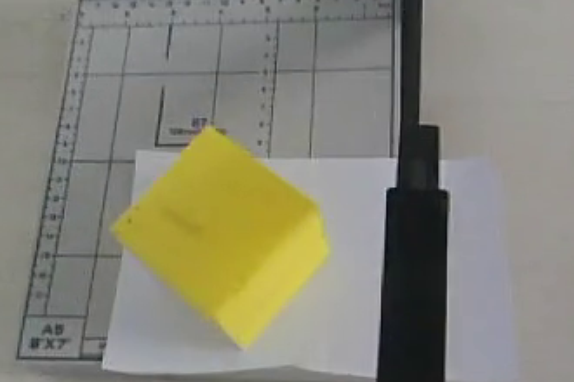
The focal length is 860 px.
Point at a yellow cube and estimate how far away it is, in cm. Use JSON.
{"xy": [221, 226], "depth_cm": 34.2}
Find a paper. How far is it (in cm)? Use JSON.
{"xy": [326, 334], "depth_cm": 38.1}
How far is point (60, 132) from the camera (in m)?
0.441
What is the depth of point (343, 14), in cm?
44.5
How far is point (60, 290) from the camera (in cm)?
40.8
